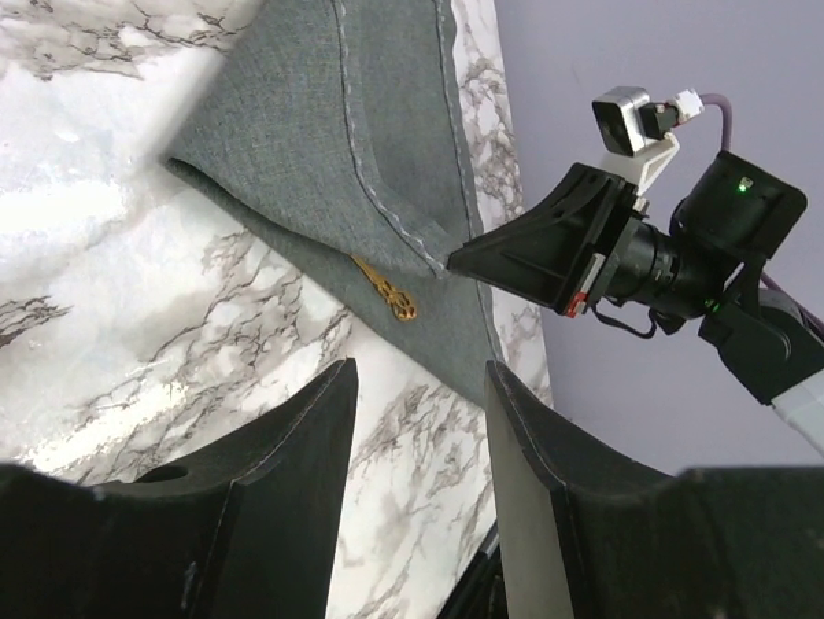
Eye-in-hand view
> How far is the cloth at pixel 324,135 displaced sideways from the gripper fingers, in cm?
left: 6.7
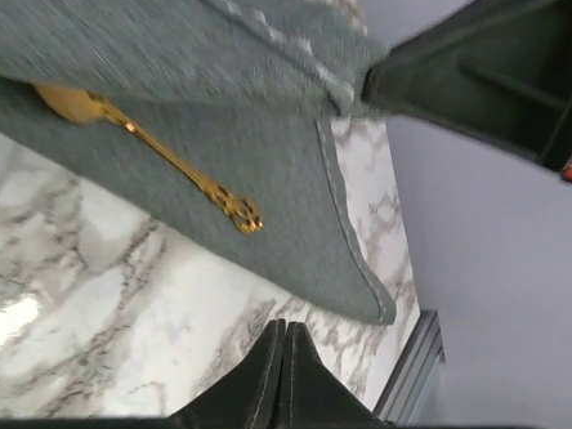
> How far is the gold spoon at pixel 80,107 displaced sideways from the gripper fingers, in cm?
left: 9.5
